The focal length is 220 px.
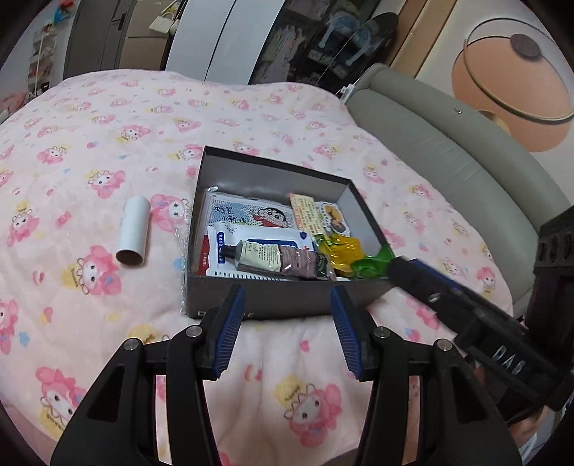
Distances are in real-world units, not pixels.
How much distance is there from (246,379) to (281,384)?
0.041 meters

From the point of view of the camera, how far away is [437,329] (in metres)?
0.297

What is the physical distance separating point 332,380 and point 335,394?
2.0 centimetres

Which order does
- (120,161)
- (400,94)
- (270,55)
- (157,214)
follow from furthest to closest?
(270,55), (400,94), (120,161), (157,214)

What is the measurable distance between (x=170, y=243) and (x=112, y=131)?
0.417m

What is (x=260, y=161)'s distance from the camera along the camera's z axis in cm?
36.4

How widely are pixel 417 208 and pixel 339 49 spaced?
184.6 centimetres

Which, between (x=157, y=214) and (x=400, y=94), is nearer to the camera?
(x=157, y=214)

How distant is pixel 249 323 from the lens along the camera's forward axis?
0.271 meters

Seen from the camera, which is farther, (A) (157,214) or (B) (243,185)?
(B) (243,185)

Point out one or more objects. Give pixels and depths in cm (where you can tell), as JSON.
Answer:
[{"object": "hand cream tube", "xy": [276, 260], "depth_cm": 25.3}, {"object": "pink blanket", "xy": [90, 151]}, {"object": "cartoon packet", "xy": [248, 212], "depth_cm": 35.5}, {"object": "wipes pack", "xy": [251, 237]}, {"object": "box", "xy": [287, 298], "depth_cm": 24.3}]

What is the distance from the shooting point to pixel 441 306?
0.092 metres

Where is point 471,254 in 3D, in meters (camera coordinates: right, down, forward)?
(0.533, 0.059, 0.466)

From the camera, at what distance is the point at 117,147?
374 mm

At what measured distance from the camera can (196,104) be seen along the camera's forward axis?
2.195 ft

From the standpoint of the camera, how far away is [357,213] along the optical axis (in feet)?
1.359

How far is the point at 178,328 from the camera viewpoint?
0.225 metres

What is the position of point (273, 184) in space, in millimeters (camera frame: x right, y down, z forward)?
(-22, -94, 408)
